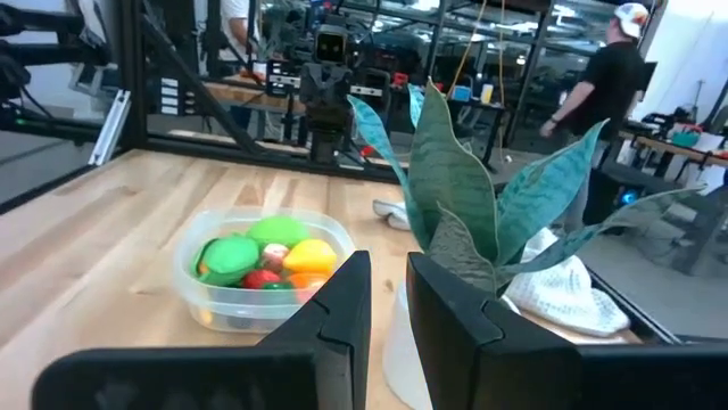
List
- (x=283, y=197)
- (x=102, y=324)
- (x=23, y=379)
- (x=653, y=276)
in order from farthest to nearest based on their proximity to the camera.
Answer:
(x=653, y=276), (x=283, y=197), (x=102, y=324), (x=23, y=379)

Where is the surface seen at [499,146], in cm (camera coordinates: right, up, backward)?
(146.0, 62.3, -393.7)

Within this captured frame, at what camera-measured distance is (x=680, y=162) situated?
290.0cm

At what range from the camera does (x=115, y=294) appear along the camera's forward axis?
0.335 meters

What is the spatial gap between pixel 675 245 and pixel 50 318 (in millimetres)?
3677

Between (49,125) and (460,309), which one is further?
(49,125)

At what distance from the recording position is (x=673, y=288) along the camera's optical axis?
2.475 m

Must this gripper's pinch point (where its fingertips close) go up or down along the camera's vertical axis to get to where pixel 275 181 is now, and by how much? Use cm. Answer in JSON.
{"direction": "up", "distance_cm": 6.0}

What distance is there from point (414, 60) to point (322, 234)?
3.808m

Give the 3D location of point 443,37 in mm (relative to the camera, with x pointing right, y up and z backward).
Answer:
(823, 1716, -3778)

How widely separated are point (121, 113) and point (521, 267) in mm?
692

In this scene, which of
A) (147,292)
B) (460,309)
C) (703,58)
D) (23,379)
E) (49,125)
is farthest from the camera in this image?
(703,58)

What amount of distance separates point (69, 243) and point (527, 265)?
0.447m

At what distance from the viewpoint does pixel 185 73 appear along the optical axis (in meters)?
0.681

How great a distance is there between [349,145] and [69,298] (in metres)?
0.534

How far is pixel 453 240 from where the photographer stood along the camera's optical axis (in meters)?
0.214

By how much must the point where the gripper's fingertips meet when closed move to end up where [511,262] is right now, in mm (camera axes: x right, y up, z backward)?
(93, -22, -149)

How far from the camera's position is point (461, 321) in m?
0.068

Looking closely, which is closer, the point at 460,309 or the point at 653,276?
the point at 460,309

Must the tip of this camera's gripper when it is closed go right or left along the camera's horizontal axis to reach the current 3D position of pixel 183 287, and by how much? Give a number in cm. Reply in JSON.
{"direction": "left", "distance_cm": 15.7}

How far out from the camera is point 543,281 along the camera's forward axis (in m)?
0.428

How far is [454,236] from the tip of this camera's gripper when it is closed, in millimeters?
109

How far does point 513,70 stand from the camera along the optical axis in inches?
151.68

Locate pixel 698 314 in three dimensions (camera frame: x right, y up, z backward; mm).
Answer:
(2042, -666, -2228)

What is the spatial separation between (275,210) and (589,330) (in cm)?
42.7

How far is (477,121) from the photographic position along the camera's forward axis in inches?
149.13

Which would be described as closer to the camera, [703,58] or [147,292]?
[147,292]
